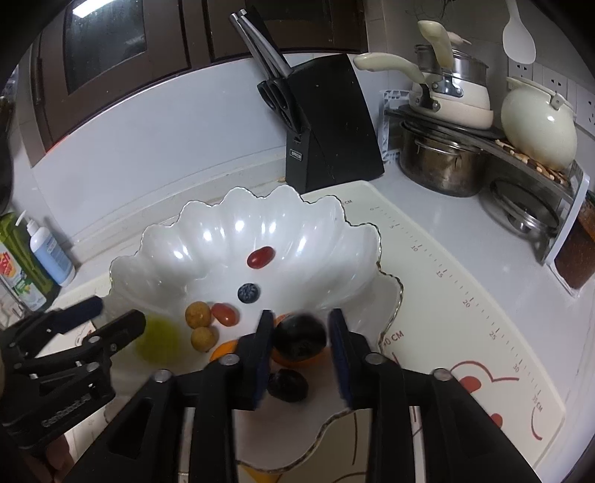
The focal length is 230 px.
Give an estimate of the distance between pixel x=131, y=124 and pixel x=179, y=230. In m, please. 0.231 m
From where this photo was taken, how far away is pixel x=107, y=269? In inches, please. 12.0 in
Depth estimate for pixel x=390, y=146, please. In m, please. 0.427 m
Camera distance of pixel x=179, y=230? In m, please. 0.257 m
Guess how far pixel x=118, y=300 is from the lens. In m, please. 0.187 m
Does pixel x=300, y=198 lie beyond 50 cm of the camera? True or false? false
